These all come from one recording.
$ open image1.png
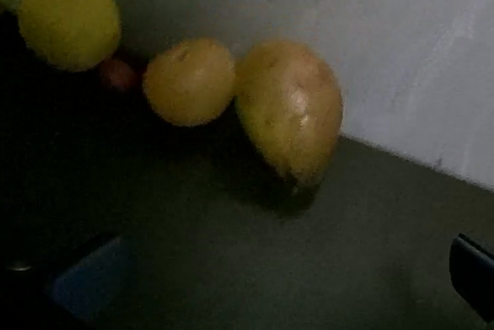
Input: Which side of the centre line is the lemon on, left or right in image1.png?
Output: left
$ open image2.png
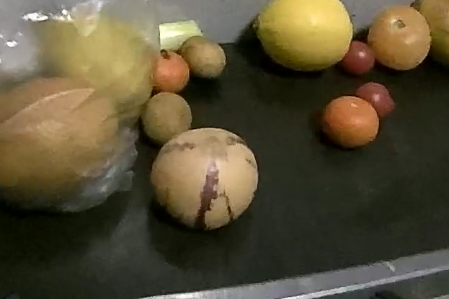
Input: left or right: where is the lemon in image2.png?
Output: right
